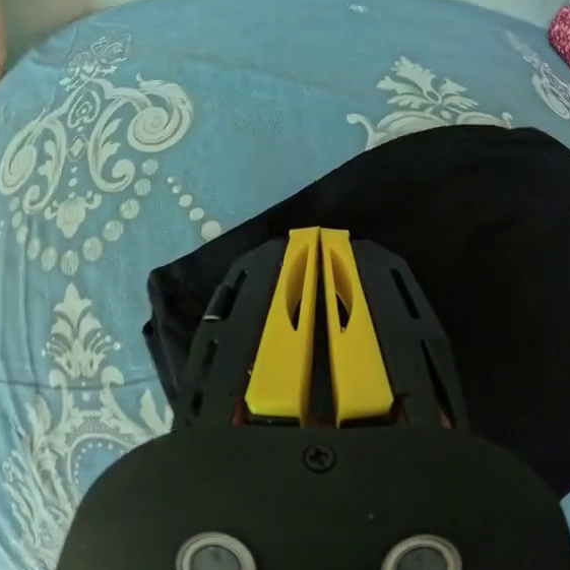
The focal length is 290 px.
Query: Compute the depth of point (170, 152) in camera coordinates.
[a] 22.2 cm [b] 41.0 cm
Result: a
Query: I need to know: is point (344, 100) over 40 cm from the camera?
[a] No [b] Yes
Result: a
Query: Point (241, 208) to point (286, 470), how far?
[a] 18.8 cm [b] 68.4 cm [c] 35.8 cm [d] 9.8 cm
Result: a
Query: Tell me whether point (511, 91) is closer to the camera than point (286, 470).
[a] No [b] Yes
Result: a
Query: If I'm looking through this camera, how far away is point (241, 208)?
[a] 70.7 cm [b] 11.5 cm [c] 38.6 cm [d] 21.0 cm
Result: d
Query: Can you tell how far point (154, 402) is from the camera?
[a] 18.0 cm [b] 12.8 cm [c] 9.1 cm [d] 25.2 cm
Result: a
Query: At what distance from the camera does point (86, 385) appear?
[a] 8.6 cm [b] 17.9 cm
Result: b
